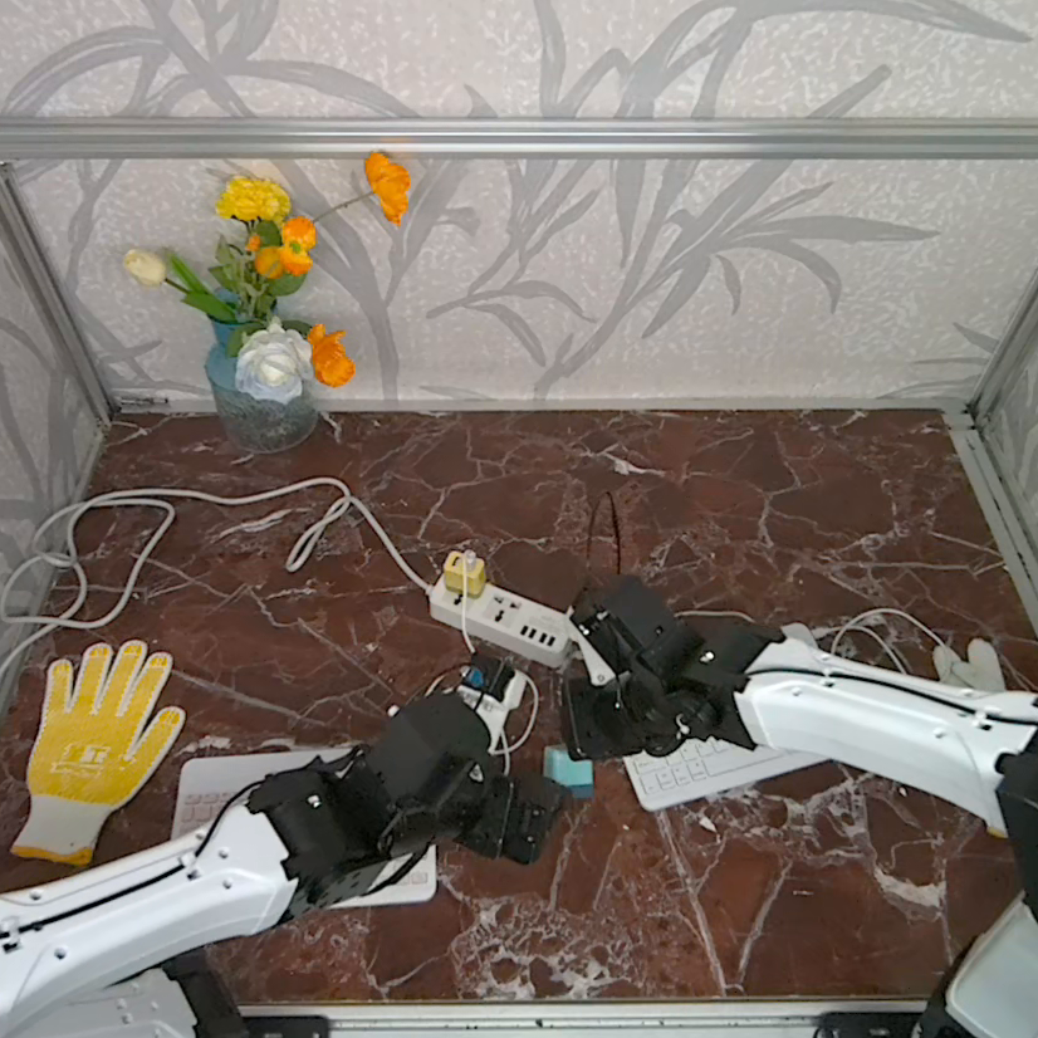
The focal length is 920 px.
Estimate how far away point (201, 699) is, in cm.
97.1
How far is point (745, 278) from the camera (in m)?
1.131
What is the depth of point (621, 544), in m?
1.092
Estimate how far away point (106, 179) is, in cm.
101.6
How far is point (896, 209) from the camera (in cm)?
106.1
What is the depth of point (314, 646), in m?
1.007
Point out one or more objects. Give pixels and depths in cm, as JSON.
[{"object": "glass vase with flowers", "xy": [265, 371], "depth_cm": 90.1}]
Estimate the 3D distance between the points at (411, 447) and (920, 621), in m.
0.635
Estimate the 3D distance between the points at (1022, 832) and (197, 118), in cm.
94.4
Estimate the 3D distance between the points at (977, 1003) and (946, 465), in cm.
71.2
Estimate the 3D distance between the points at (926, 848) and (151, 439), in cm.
100.7
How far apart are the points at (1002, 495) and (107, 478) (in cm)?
114.3
